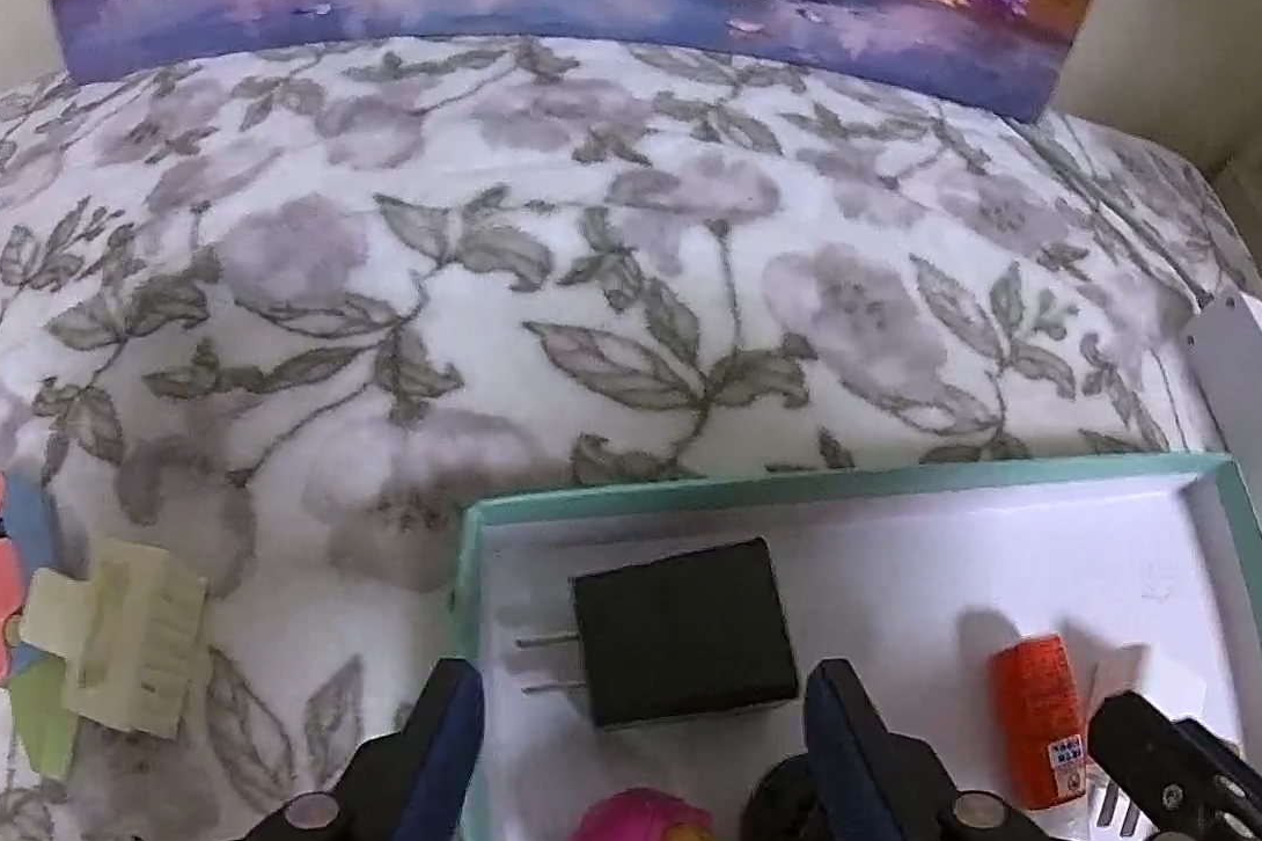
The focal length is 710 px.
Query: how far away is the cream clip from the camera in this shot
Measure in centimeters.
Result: 14.9 cm
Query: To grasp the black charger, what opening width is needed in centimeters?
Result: 5.1 cm
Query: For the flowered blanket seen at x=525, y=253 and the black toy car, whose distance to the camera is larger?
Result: the flowered blanket
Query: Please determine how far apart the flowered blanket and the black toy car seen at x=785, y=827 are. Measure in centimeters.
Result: 20.2 cm
